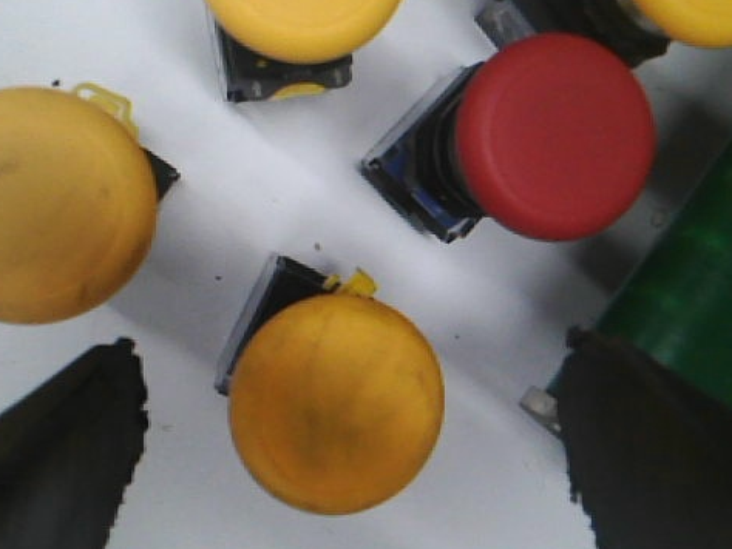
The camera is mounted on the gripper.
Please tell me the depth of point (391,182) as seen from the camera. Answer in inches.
Around 7.6 inches
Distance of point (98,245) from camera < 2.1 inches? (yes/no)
No
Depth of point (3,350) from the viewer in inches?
Around 7.5 inches
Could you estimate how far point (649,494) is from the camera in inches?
Around 3.7 inches
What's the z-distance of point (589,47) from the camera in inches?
Around 5.4 inches
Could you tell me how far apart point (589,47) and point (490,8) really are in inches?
Around 2.7 inches
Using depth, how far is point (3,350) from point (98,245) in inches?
Around 3.5 inches
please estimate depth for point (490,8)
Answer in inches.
Around 7.9 inches
